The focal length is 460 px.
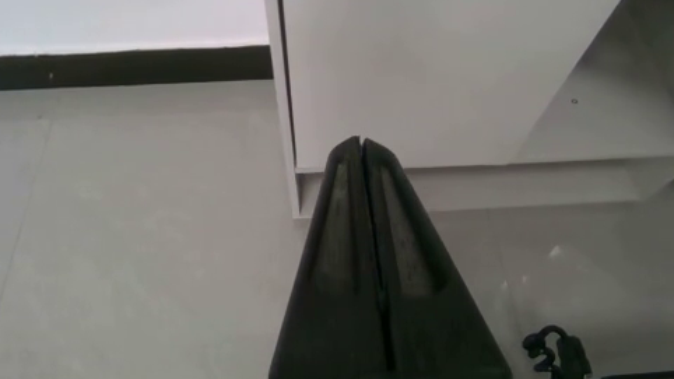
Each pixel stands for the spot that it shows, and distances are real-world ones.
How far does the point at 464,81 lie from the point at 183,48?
1.544 feet

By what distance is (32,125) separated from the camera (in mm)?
706

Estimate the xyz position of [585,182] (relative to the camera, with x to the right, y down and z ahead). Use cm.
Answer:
(36.9, -1.1, 69.0)

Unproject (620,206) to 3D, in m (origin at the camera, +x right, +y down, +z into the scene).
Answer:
(0.428, 0.025, 0.702)

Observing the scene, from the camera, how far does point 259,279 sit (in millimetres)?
618

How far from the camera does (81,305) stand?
1.929 ft

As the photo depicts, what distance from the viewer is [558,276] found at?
64.5cm

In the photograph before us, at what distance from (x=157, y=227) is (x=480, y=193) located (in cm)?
46.8

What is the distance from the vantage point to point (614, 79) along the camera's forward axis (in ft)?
1.99

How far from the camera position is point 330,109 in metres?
0.45

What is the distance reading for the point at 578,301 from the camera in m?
0.63

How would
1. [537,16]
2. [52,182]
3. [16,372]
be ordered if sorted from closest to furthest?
[537,16] → [16,372] → [52,182]

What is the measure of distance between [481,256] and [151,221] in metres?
0.47

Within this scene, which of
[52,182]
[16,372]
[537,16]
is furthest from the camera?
[52,182]

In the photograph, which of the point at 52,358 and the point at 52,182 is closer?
the point at 52,358

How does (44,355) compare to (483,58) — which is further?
(44,355)

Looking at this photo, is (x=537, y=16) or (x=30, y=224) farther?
(x=30, y=224)

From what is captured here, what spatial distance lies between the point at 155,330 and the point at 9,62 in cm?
48.2

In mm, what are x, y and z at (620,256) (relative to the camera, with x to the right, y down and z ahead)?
(403, 95, 663)

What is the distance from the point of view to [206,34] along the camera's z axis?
688mm

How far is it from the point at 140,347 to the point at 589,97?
25.80 inches

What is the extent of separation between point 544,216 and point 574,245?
0.184 ft

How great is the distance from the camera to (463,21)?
1.196 ft
